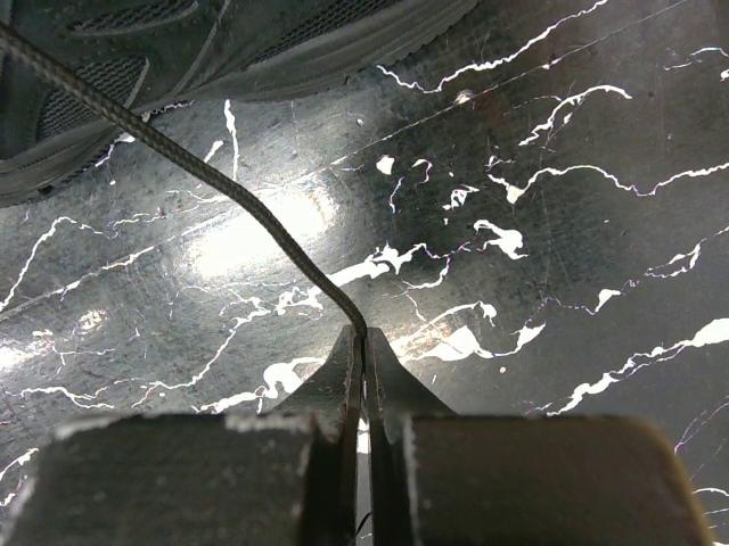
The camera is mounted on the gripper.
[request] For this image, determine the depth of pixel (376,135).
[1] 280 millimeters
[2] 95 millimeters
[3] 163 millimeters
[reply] [3]
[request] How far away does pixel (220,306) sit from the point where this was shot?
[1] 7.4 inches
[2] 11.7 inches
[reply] [1]
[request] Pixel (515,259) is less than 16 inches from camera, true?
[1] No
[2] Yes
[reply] [2]
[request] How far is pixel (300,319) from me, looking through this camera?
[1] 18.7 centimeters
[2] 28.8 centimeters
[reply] [1]
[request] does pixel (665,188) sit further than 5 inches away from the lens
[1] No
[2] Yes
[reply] [2]
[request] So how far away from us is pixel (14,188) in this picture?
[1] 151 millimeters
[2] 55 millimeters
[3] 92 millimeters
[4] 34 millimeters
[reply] [1]
